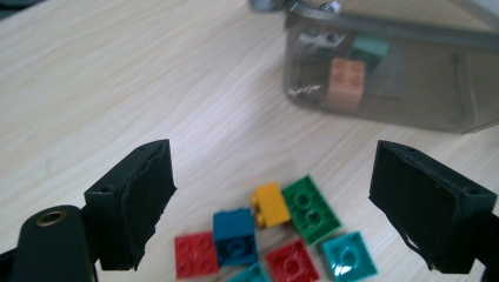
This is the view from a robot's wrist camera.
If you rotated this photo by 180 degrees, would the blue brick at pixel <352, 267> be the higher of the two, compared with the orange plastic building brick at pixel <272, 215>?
Yes.
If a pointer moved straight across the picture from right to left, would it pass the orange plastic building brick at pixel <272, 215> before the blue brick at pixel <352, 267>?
No.
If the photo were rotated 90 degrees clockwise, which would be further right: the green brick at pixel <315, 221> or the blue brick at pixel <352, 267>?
The green brick.
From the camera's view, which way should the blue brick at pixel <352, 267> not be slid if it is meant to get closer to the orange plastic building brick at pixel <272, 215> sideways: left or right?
Right.
